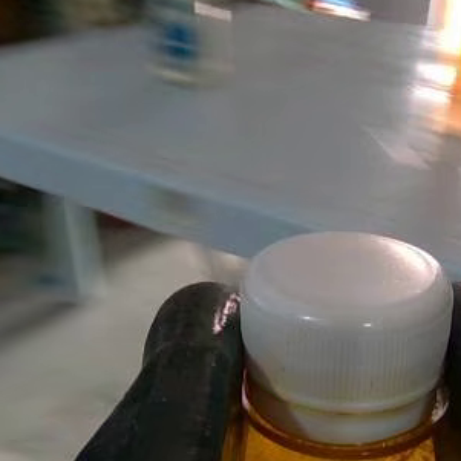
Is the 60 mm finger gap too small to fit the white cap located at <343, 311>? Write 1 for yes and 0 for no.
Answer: 0
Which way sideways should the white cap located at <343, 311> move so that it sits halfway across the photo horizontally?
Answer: left
